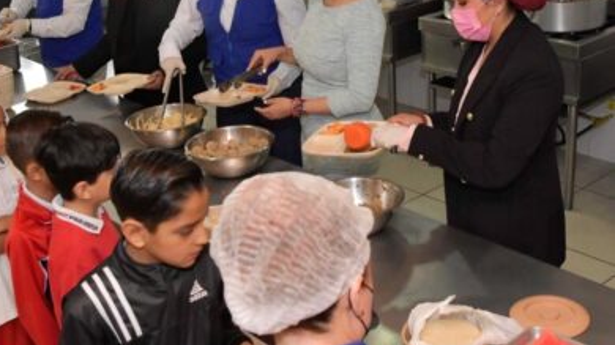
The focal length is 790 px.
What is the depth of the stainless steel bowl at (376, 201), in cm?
230.1
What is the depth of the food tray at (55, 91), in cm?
363.0
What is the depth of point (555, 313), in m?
1.732
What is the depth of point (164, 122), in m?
3.123
